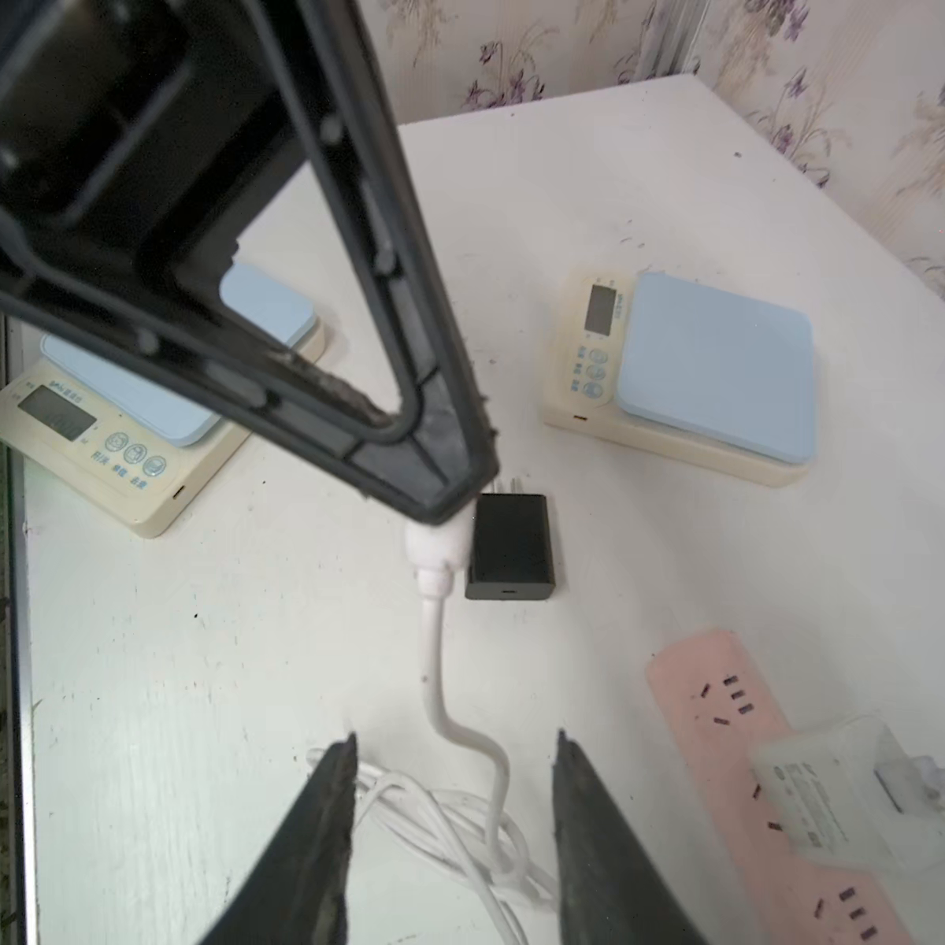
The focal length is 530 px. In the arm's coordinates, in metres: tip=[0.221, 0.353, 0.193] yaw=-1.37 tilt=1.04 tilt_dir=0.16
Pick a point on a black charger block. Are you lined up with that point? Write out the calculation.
Black charger block: at (509, 550)
Going straight down, the gripper lands at: (424, 811)
Error right in the image ≈ 0.042 m
Error up in the image ≈ 0.111 m
Image right, in the arm's axes = (cos(yaw), sin(yaw)) = (cos(-1.37), sin(-1.37)) = (0.199, -0.980)
Image up, in the arm's axes = (-sin(yaw), cos(yaw)) = (0.980, 0.199)
Move = error right * image right + error up * image up = 0.042 * (0.199, -0.980) + 0.111 * (0.980, 0.199) = (0.117, -0.019) m
New position = tip + move = (0.221, 0.353) + (0.117, -0.019) = (0.338, 0.334) m
Distance to move = sqrt(0.117^2 + (-0.019)^2) = 0.119 m
Lined up (within 0.02 m)? 0.119 >= 0.02, so no
